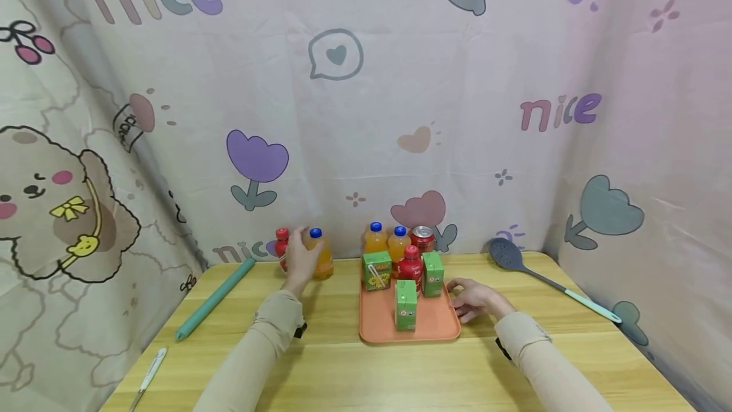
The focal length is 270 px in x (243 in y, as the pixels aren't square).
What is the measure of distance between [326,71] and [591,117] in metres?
0.603

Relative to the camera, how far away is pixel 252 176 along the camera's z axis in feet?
2.087

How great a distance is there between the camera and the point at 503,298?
499mm

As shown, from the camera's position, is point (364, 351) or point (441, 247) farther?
point (441, 247)

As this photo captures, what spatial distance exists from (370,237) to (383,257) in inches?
3.10

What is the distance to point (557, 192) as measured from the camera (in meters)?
0.706

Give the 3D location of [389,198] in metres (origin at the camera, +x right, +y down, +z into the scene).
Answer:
(0.044, -0.018, 0.699)

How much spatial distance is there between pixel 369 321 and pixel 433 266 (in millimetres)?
199

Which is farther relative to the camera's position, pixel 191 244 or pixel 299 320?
pixel 191 244

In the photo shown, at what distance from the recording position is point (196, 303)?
638 mm

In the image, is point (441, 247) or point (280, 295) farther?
point (441, 247)

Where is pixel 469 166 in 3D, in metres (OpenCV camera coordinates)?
(0.242, -0.106, 0.664)

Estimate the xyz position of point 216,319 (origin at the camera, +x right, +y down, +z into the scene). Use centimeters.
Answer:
(-35.1, 28.5, 59.5)

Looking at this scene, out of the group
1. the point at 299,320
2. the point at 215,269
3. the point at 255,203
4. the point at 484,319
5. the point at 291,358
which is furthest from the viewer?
the point at 215,269

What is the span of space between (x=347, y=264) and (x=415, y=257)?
27.8 centimetres

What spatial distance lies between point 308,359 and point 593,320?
612 millimetres

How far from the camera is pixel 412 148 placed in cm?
62.6

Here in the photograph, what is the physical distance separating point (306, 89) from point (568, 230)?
753mm

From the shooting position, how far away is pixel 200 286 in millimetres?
704

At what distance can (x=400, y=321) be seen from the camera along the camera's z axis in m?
0.555

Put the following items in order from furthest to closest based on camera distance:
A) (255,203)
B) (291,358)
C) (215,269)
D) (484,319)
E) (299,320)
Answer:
(215,269) > (255,203) > (484,319) > (291,358) > (299,320)

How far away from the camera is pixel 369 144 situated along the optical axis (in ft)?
1.996

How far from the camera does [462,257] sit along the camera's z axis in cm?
79.2
